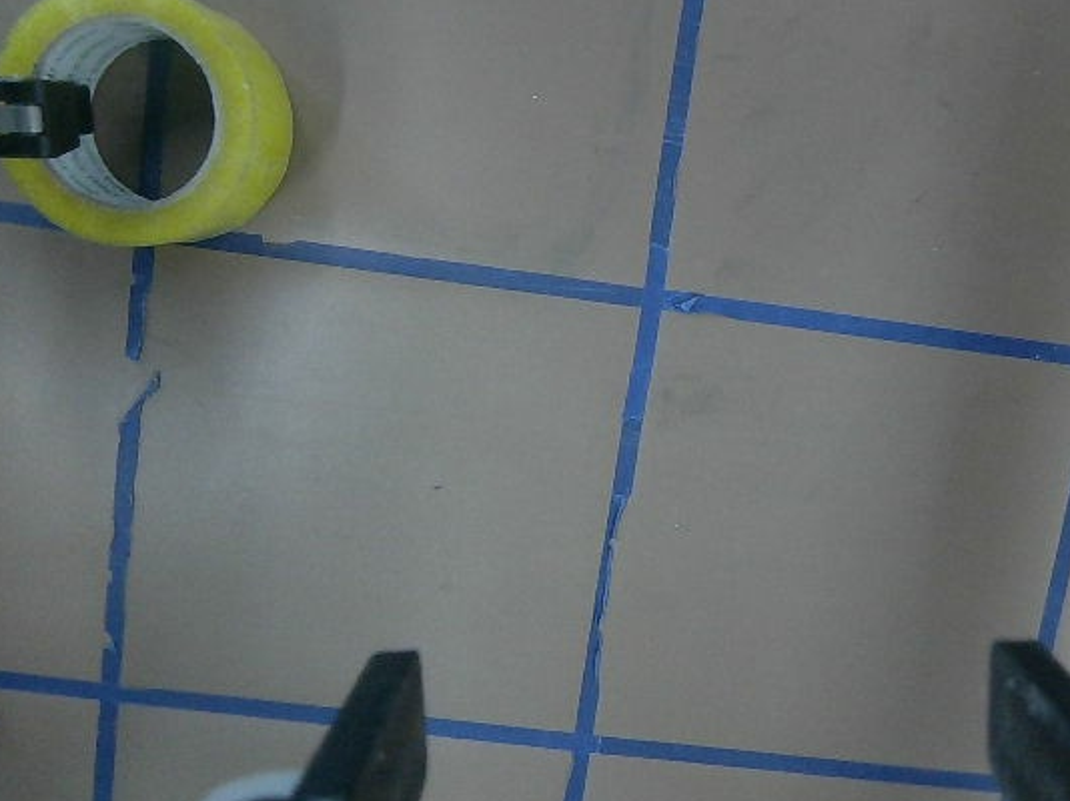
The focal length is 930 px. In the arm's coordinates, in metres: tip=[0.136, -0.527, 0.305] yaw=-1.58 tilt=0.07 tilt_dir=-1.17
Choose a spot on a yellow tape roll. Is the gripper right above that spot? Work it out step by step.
Yellow tape roll: at (73, 35)
Where the gripper would land: (623, 403)
Error right in the picture ≈ -0.228 m
Error up in the picture ≈ 0.171 m
Picture right, in the arm's axes = (cos(yaw), sin(yaw)) = (cos(-1.58), sin(-1.58)) = (-0.009, -1.000)
Picture up, in the arm's axes = (-sin(yaw), cos(yaw)) = (1.000, -0.009)
Move = error right · picture right + error up · picture up = -0.228 · (-0.009, -1.000) + 0.171 · (1.000, -0.009) = (0.173, 0.226) m
New position = tip + move = (0.136, -0.527) + (0.173, 0.226) = (0.309, -0.301) m
Length of the move = √(0.173² + 0.226²) = 0.285 m
Lined up (within 0.02 m)? 0.285 ≥ 0.02, so no
